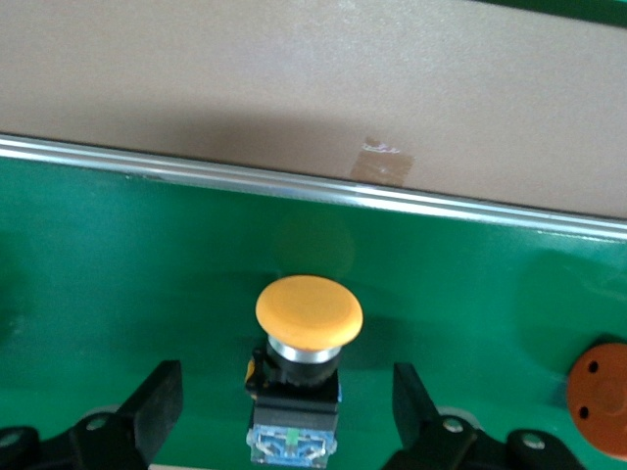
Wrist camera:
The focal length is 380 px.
Prompt: What's the depth of the surface at (260, 210) in this frame? Answer in cm. Digits only.
Response: 14.0

Prompt: From where this photo was taken, how far away is the surface at (429, 408)? Answer in cm. Digits only.
Response: 11.6

Prompt: How far is the surface at (562, 23) located from the surface at (108, 427)? Answer in cm. Digits only.
Response: 24.8

